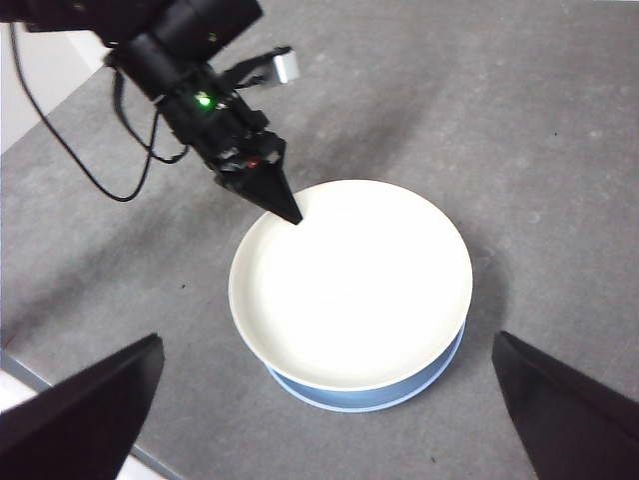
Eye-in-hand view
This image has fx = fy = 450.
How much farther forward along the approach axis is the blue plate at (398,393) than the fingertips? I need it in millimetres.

Around 183 millimetres to go.

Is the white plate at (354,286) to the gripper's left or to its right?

Should be right.

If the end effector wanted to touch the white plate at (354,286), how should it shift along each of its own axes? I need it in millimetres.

Move the gripper 24 millimetres right, 109 millimetres down and 247 millimetres forward.

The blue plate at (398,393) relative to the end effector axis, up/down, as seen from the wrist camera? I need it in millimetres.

Moving 170 millimetres down aligns it.

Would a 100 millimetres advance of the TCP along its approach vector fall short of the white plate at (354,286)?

Yes

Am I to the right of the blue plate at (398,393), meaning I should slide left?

No

